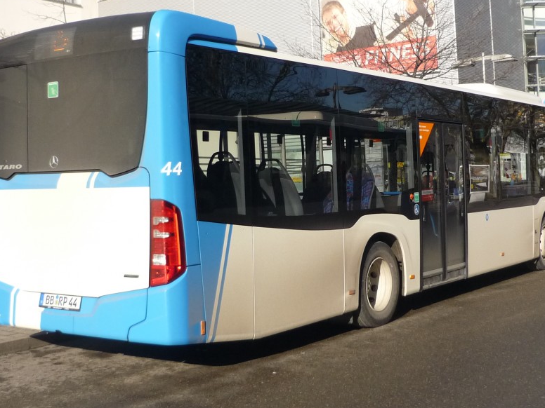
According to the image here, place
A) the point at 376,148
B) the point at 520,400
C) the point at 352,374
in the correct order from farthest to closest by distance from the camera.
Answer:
the point at 376,148, the point at 352,374, the point at 520,400

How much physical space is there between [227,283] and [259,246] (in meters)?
0.49

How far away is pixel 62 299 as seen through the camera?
6546 mm

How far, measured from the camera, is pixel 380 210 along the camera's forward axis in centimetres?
851

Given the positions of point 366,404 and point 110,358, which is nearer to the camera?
point 366,404

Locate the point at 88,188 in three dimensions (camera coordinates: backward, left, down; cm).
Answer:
(-634, 150, -12)

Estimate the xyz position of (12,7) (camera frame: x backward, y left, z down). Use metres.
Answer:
(-37.56, 12.46, -9.47)

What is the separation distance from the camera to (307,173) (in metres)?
7.35

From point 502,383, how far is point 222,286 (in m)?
2.33

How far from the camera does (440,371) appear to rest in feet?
21.0

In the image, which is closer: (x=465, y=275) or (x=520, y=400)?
(x=520, y=400)

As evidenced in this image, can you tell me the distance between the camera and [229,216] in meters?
6.38

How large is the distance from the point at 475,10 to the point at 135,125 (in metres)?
30.2

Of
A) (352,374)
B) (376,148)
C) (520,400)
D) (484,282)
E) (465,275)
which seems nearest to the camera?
(520,400)

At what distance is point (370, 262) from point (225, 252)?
97.4 inches

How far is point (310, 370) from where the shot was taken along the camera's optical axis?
22.0ft

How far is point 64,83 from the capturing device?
6.49m

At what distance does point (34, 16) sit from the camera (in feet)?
127

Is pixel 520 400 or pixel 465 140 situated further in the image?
pixel 465 140

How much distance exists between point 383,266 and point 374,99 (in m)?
1.88

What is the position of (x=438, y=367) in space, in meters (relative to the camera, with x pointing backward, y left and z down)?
(-6.53, -1.42, 1.40)

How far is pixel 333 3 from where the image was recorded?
35.1 meters

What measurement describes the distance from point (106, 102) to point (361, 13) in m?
27.4
